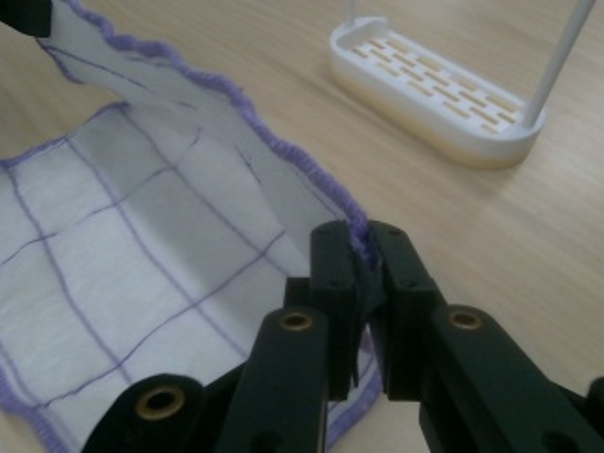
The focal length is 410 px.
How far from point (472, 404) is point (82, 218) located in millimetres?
250

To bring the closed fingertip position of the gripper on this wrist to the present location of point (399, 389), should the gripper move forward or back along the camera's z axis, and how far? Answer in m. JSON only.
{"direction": "back", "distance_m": 0.034}

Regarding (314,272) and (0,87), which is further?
(0,87)

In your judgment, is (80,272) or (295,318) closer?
(295,318)

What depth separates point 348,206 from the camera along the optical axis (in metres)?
0.120

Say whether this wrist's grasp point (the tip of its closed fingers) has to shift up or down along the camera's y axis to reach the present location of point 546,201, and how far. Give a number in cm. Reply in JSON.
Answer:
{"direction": "up", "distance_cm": 2.2}

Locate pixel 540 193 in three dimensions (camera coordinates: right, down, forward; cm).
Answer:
(14.3, -2.0, 23.9)

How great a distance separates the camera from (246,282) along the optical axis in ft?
0.711

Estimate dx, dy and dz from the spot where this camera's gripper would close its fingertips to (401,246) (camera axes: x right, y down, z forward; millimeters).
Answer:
(10, -2, -18)

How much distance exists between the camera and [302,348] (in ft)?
0.208

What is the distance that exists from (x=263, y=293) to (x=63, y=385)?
0.327ft

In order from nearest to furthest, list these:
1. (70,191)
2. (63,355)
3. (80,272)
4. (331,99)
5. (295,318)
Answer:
(295,318), (63,355), (80,272), (70,191), (331,99)

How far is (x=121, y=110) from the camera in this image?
0.983 ft

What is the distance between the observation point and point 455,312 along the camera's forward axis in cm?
7.1

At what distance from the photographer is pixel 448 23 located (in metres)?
0.355

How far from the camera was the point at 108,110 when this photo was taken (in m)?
0.302

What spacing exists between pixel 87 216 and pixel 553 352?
0.261 metres

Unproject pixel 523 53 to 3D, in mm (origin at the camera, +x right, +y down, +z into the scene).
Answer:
(179, -140, 323)

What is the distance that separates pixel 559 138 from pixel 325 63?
0.591 ft

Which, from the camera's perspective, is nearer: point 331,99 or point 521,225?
point 521,225

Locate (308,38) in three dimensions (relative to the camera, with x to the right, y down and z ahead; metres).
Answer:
(0.006, -0.162, 0.352)

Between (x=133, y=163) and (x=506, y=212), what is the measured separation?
0.234 m

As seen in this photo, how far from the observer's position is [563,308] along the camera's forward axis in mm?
197

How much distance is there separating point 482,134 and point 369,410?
0.163 metres

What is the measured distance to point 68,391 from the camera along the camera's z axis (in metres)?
0.188

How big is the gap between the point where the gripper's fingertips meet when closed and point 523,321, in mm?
131

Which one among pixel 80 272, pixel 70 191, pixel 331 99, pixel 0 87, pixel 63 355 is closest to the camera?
pixel 63 355
